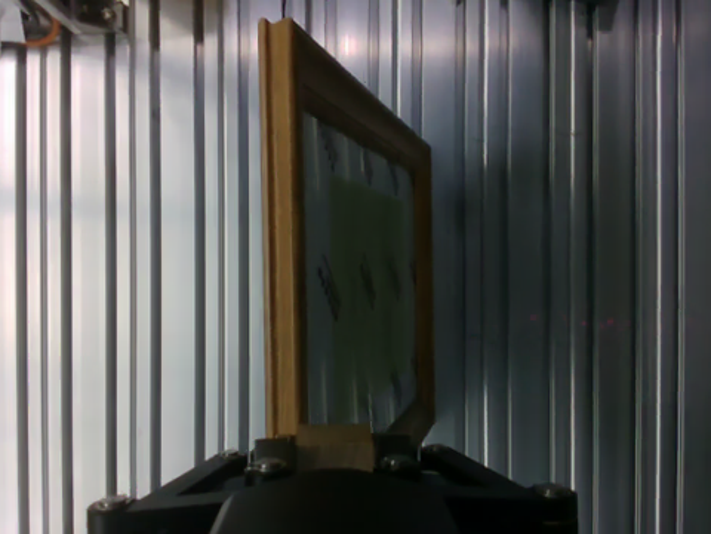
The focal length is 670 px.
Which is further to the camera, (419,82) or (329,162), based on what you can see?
(419,82)

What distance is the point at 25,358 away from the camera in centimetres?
60.5

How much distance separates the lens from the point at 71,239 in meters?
0.605

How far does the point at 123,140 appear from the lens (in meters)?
0.606

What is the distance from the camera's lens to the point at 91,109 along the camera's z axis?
604 mm

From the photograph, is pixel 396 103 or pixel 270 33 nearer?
pixel 270 33

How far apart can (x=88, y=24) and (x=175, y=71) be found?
0.081m

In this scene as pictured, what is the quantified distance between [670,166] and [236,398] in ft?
1.484

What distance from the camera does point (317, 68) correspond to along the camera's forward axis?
316 mm

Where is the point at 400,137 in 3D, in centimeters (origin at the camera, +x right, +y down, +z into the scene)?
(3.4, -9.8, 50.2)

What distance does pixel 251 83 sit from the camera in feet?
1.998

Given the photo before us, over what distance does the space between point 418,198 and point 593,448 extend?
0.284 m

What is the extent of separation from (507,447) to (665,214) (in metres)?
0.260

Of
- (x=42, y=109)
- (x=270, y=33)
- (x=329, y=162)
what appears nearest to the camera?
(x=270, y=33)

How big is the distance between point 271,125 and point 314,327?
102 mm

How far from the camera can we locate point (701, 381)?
0.628 m

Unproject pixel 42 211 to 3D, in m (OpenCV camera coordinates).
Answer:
(-0.284, -0.050, 0.604)

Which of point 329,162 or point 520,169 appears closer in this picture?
point 329,162

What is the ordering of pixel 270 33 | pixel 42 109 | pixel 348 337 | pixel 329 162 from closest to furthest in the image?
pixel 270 33, pixel 329 162, pixel 348 337, pixel 42 109

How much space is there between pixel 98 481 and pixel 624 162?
1.848 ft

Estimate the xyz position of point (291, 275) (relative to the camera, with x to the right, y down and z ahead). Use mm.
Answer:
(-28, 3, 285)

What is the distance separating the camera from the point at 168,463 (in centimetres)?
61.2

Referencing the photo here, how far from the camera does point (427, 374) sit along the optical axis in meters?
0.613
